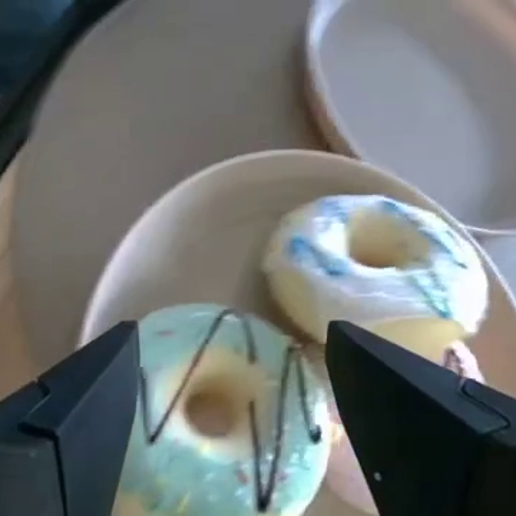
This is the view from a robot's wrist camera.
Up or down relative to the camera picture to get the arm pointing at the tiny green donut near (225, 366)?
Down

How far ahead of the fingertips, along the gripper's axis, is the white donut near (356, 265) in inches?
2.3 in

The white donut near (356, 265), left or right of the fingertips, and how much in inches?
1.8 in right

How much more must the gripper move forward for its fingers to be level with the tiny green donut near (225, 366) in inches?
1.1 in

